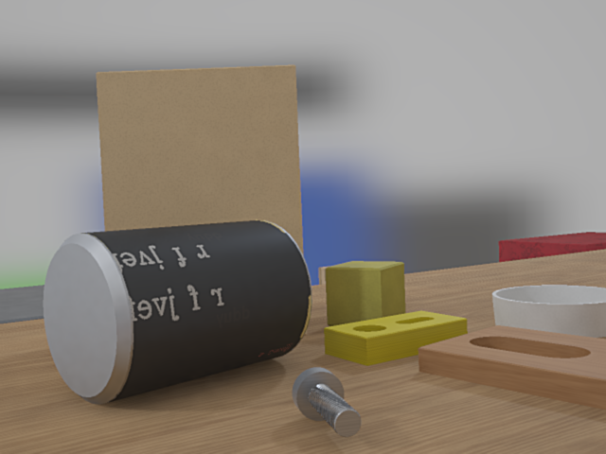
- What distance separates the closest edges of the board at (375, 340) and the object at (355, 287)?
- approximately 25 mm
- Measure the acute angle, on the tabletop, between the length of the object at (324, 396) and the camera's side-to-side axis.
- approximately 75 deg
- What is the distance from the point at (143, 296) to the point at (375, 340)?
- approximately 125 mm
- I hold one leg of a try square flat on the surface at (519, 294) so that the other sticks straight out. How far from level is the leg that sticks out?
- approximately 4 deg
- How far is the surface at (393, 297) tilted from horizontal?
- approximately 90 deg
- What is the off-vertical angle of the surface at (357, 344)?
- approximately 0 deg
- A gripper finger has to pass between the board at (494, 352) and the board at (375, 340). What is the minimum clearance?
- approximately 16 mm
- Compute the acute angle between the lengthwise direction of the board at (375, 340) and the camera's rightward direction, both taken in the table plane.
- approximately 34 deg
